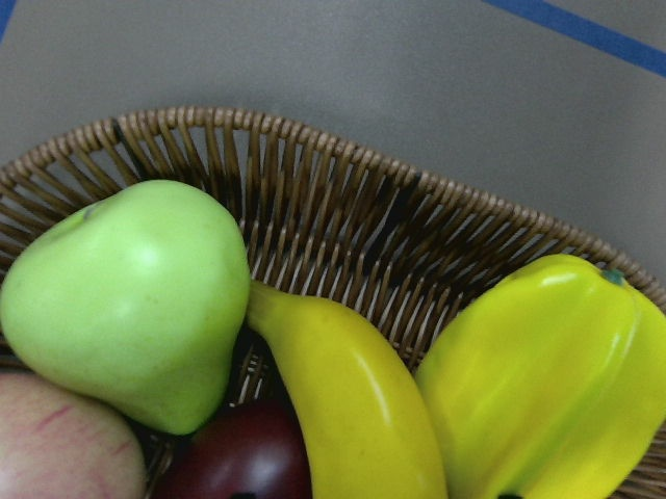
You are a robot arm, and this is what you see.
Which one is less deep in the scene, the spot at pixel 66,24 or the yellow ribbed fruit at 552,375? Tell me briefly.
Should be the yellow ribbed fruit at 552,375.
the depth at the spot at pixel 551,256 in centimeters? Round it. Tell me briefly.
The depth is 16 cm.
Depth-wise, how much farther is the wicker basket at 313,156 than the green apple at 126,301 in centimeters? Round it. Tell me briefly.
Something like 4 cm.
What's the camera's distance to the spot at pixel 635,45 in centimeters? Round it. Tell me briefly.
Estimated at 21 cm.
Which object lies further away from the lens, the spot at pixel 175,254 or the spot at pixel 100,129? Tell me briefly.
The spot at pixel 100,129.
